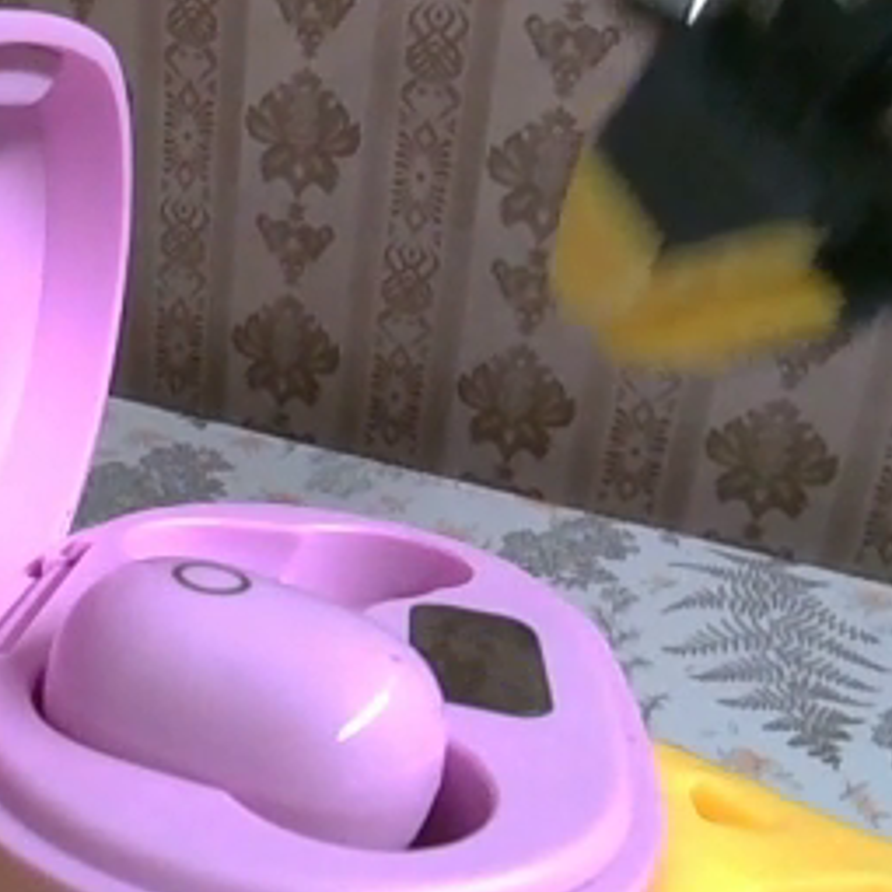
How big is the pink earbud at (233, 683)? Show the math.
True span ≈ 2.1 cm
Edges: (66, 616), (442, 768)
Apparent span = √((442 − 66)² + (768 − 616)²) = 406 px
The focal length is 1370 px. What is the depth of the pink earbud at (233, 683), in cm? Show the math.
Distance from the camera = focal length × true span / apparent span = 1370 × 2.1 / 406 = 7.1 cm
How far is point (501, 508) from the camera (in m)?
0.713
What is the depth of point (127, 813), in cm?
6.3
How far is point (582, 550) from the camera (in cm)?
68.2
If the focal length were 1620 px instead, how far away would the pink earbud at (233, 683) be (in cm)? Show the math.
Distance from the camera = focal length × true span / apparent span = 1620 × 2.1 / 406 = 8.4 cm
